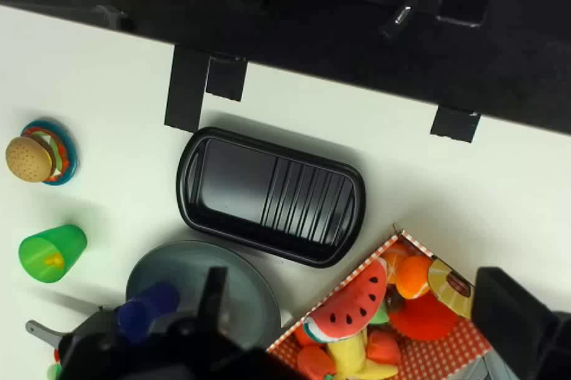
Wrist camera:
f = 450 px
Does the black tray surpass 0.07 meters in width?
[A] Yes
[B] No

A

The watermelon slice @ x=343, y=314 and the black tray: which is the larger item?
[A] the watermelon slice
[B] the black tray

B

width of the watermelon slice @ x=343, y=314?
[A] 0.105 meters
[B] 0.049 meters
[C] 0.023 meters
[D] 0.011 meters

B

